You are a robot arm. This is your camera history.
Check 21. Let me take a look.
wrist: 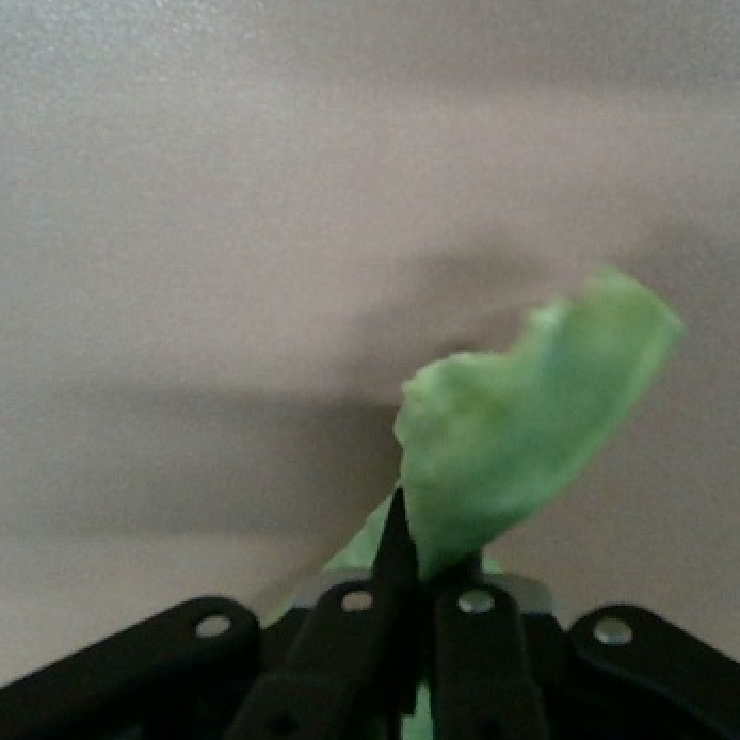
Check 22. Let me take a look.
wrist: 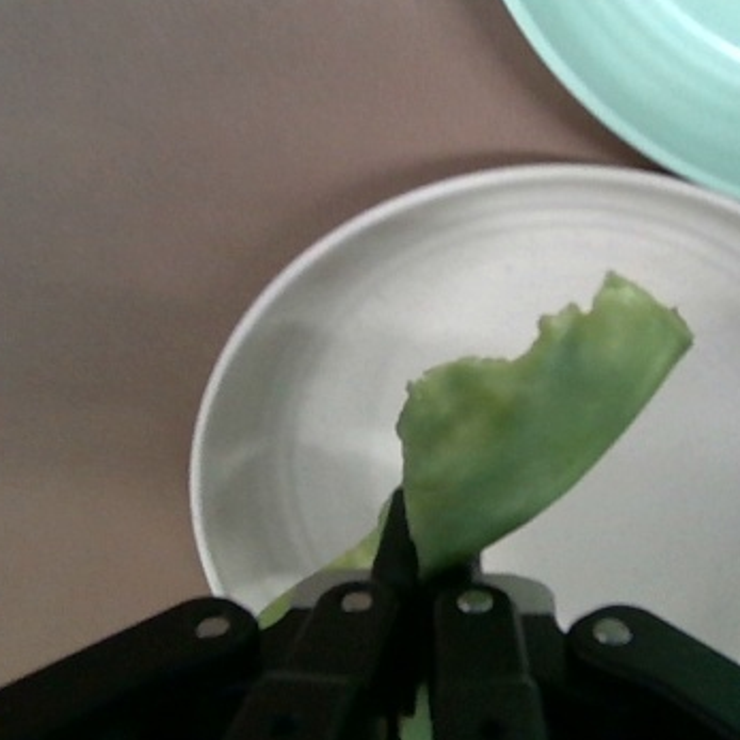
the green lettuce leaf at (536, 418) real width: 1.0 inches
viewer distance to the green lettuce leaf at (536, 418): 5.5 inches
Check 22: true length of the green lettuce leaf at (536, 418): 2.4 inches
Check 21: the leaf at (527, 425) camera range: 5.4 inches
